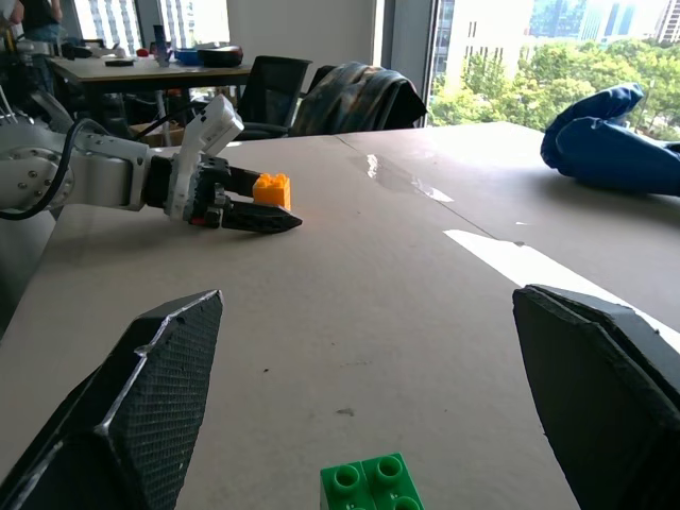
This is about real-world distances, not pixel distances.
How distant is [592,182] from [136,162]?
0.539 meters

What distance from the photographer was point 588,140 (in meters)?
0.527

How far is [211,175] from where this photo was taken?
0.385m

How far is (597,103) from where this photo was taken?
53.2 centimetres

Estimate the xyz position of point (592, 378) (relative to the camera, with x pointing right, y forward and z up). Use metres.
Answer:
(0.043, 0.069, -0.020)

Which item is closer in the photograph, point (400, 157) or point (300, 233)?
point (300, 233)

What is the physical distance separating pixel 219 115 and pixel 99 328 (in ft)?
0.660

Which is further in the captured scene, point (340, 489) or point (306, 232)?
point (306, 232)

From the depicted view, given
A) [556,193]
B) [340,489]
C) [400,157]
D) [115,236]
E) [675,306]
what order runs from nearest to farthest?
[340,489], [675,306], [115,236], [556,193], [400,157]

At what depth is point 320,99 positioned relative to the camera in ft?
3.826

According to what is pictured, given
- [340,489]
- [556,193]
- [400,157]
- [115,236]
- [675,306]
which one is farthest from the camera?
[400,157]

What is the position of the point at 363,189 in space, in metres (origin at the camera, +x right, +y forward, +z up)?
(0.037, 0.522, 0.083)

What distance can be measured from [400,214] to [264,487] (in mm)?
326

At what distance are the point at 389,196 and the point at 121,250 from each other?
296 mm

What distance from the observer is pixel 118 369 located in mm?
64

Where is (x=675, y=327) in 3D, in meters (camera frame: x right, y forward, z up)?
(0.231, 0.280, -0.048)

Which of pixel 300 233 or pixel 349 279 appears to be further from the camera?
pixel 300 233

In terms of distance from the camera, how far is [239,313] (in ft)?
0.969

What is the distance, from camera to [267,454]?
199mm

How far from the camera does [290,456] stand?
198 millimetres

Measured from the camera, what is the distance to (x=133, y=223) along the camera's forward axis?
0.427 m

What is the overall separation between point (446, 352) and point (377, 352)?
43 mm

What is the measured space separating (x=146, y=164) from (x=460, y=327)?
0.297 m
